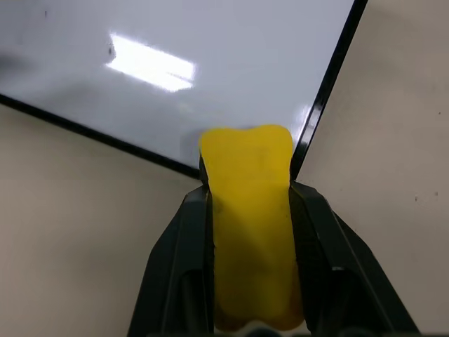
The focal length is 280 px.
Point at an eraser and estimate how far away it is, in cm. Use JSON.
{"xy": [250, 210], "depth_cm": 8.7}
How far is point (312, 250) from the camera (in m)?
0.069
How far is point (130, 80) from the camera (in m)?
0.106
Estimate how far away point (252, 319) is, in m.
0.080
